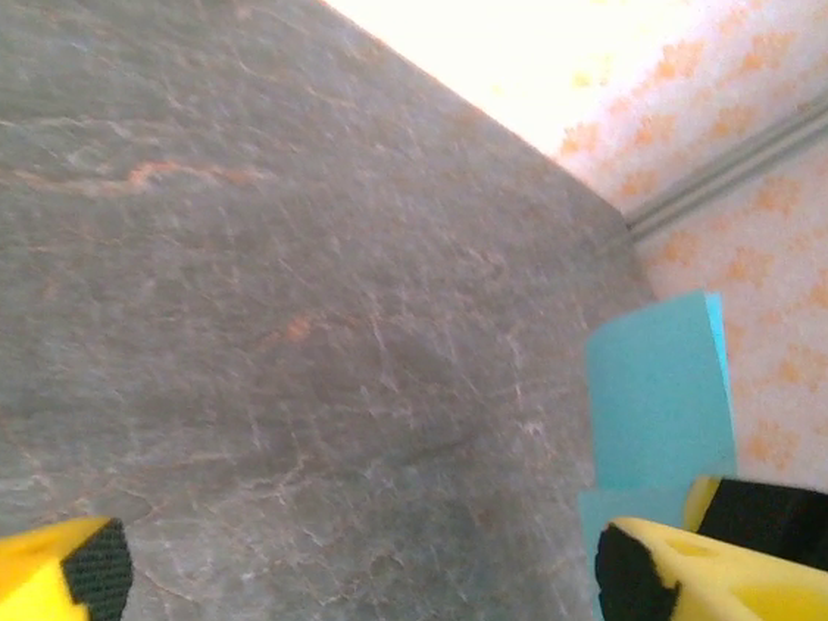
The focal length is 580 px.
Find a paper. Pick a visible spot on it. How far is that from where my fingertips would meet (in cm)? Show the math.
Where the fingertips would meet: pixel (357, 551), depth: about 9.4 cm
Paper: pixel (659, 395), depth: about 30.7 cm
Ahead = object depth - fingertip depth = 30.7 - 9.4 = 21.3 cm
Right of the fingertips: about 16.4 cm
Down from the fingertips: about -0.4 cm
Total distance = sqrt(ahead^2 + right^2 + down^2) = sqrt(21.3^2 + 16.4^2 + (-0.4)^2) = 26.9 cm
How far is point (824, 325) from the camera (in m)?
0.64
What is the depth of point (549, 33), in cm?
57.1
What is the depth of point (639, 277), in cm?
72.8
